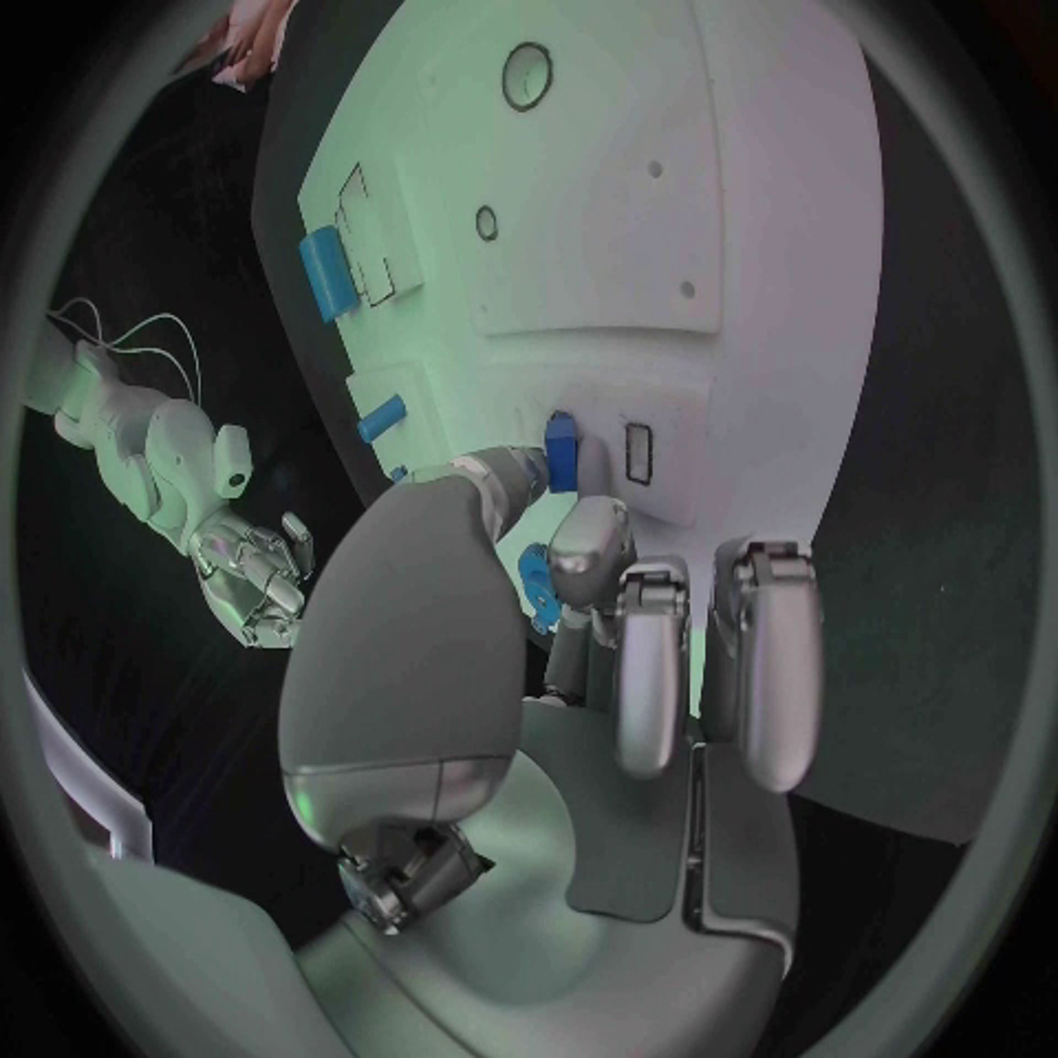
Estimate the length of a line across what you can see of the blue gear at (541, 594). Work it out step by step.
Real size ≈ 6.4 cm
Endpoints: (529, 548), (550, 629)
Size in pixels = √((550 − 529)² + (629 − 548)²) = 84 px
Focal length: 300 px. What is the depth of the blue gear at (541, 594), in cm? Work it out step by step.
Depth = focal length × real size / size in pixels = 300 × 6.4 / 84 = 22.9 cm
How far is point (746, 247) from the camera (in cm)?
6.1
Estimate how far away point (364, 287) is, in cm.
15.2
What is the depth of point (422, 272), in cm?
14.1
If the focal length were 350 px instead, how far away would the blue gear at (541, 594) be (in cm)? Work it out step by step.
Depth = focal length × real size / size in pixels = 350 × 6.4 / 84 = 26.7 cm
